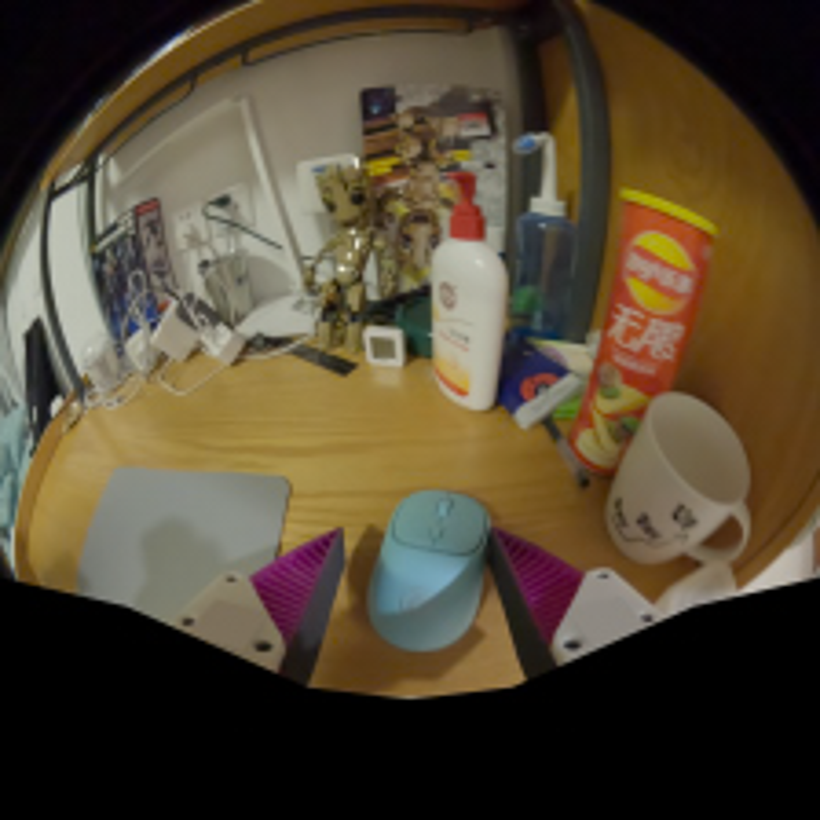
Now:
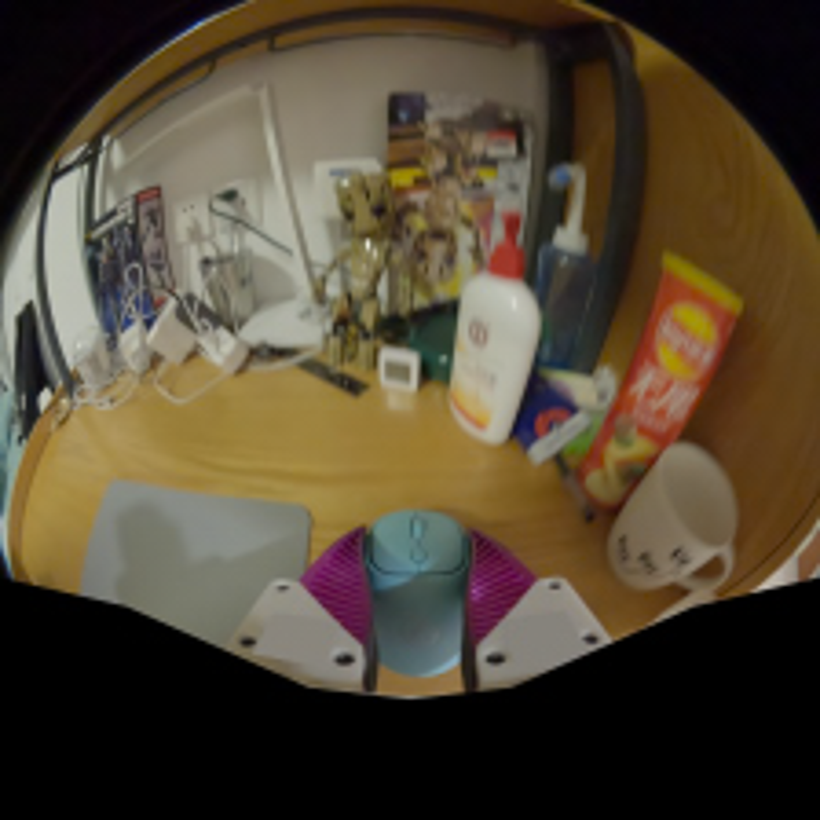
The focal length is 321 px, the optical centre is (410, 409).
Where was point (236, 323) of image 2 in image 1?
[233, 318]
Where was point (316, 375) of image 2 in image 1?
[308, 359]
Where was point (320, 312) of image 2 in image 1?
[312, 302]
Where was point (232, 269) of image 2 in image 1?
[228, 268]
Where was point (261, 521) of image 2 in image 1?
[246, 493]
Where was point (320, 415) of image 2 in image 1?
[309, 395]
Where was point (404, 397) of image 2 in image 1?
[391, 372]
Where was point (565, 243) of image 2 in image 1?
[541, 210]
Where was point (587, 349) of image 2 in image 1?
[577, 316]
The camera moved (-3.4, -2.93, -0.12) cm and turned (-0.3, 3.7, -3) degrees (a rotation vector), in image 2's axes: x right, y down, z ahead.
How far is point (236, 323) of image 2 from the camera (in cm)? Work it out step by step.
In image 1: (233, 318)
Lens distortion: too large to triangulate
Estimated depth: about 41.4 cm
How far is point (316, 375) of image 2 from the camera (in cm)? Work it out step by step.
In image 1: (308, 359)
Lens distortion: small
Corrected for the turn = (308, 359) rotated by (0.3, -3.7, 3) degrees = (287, 350)
Disparity in x = 287 - 316 = -29 px
Pixels from centre = 287 - 410 = -123 px
Depth = (focal length * move right - pixels from centre * move ahead) / disparity = (321 * (-3.4) - (-123) * (-0.12)) / (-29) = (-1091.4 - 14.76) / (-29) = -1106.16 / (-29) = 38.1 cm
